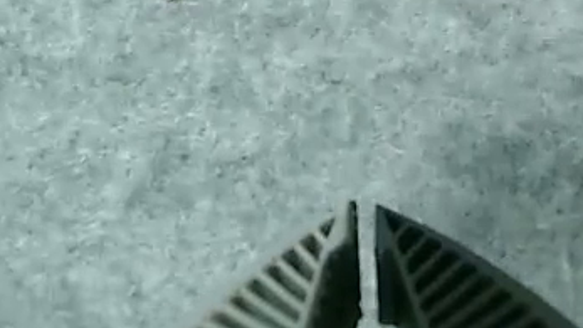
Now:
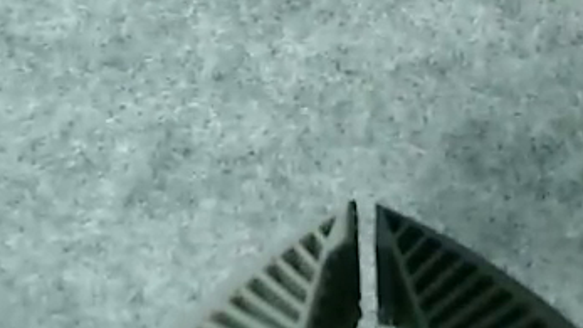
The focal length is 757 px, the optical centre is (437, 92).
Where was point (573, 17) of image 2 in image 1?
[538, 27]
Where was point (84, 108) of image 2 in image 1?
[90, 119]
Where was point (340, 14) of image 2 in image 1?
[325, 29]
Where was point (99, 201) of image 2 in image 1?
[103, 203]
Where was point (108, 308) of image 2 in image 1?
[109, 304]
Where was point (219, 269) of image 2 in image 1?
[213, 266]
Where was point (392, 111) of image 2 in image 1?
[373, 116]
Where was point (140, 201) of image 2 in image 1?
[140, 203]
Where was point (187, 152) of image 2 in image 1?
[184, 157]
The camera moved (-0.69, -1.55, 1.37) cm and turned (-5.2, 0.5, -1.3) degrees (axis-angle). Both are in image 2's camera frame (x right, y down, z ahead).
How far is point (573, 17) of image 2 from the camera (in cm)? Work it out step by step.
Same point in image 1: (538, 27)
Lens distortion: small
Without the rotation = (538, 27) rotated by (5.2, -0.5, 1.3) degrees = (535, -41)
Disparity in y = -41 - 17 = -58 px
Pixels from centre = -41 - 92 = -133 px
Depth = (focal length × move down - pixels from centre × move ahead) / disparity = (757 × (-1.55) - (-133) × 1.37) / (-58) = (-1173.35 - (-182.21)) / (-58) = -991.14 / (-58) = 17.1 cm
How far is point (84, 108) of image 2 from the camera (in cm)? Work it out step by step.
Same point in image 1: (90, 119)
Lens distortion: small
Without the rotation = (90, 119) rotated by (5.2, -0.5, 1.3) degrees = (82, 42)
Disparity in y = 42 - 108 = -66 px
Pixels from centre = 42 - 92 = -50 px
Depth = (focal length × move down - pixels from centre × move ahead) / disparity = (757 × (-1.55) - (-50) × 1.37) / (-66) = (-1173.35 - (-68.5)) / (-66) = -1104.85 / (-66) = 16.7 cm
